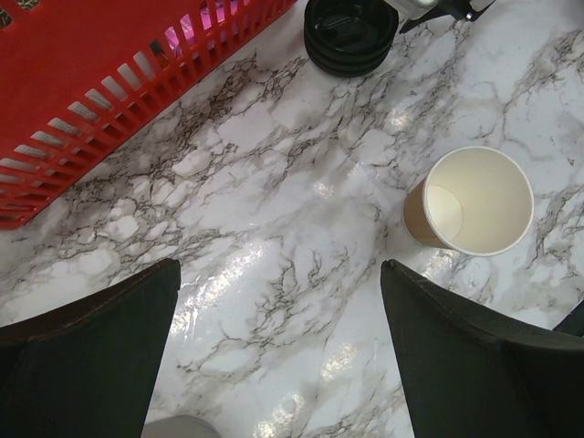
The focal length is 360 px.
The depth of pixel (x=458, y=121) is 15 inches.
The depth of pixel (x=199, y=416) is 13 inches.
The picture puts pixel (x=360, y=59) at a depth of 13 inches.
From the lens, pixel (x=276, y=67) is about 15 inches away.
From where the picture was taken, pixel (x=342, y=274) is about 14 inches away.
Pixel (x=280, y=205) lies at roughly 14 inches from the camera.
